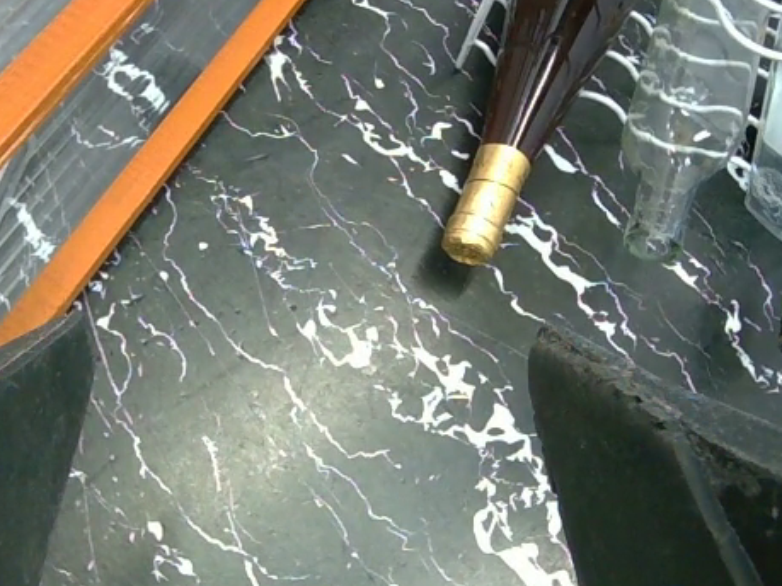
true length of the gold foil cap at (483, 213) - 0.067 metres
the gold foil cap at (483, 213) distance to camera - 0.383 metres
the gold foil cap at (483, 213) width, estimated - 0.029 metres
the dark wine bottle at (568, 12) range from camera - 0.423 metres
